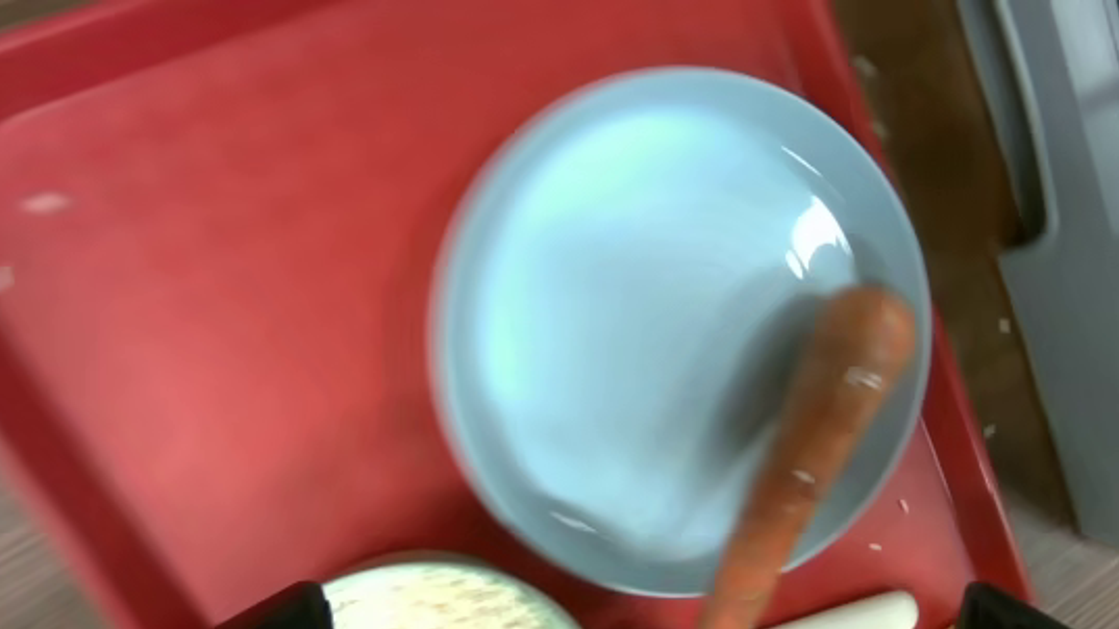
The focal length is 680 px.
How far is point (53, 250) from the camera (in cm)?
19.4
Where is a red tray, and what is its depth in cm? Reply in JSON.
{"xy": [238, 144], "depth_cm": 20.5}
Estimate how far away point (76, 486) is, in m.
0.198
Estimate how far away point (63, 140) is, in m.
0.192
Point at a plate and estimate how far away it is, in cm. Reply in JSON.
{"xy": [682, 207], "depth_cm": 24.6}
